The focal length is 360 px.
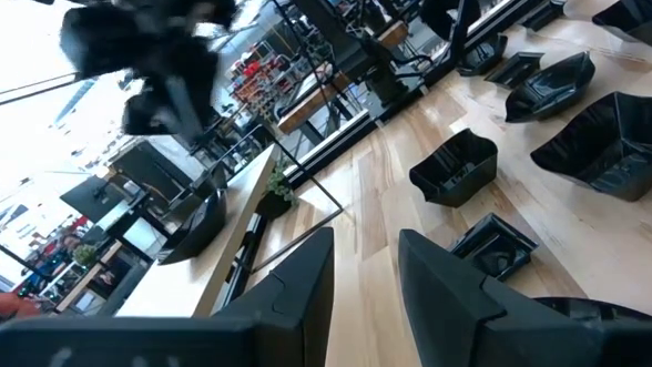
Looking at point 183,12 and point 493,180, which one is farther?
point 493,180

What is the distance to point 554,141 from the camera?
31.4cm

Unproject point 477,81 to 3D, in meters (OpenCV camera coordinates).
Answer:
(0.247, -0.166, 0.575)

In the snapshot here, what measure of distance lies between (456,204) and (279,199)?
45.1cm

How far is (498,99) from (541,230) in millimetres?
261

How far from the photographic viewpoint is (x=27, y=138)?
3.599 meters

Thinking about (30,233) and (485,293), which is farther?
(30,233)

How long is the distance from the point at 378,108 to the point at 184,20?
1.741ft

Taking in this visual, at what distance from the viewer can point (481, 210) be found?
13.81 inches

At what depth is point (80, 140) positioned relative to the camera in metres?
3.802

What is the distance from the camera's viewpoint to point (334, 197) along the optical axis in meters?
0.625

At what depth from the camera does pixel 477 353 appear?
6.0 cm

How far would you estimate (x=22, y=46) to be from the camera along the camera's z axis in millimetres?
3529

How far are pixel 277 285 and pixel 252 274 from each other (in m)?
0.591

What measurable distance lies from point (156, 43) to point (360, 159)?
428 millimetres

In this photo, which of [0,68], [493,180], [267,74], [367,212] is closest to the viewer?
[493,180]

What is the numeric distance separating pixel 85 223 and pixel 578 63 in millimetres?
3762

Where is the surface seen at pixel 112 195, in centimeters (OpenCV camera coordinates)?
(-194.5, 11.2, 332.5)

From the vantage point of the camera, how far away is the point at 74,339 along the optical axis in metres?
0.035

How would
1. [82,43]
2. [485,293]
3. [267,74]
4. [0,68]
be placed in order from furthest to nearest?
1. [0,68]
2. [267,74]
3. [82,43]
4. [485,293]

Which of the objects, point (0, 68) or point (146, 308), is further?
point (0, 68)

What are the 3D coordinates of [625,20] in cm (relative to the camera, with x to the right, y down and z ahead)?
(36.9, -20.1, 42.5)

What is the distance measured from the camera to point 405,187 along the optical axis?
48.4 cm
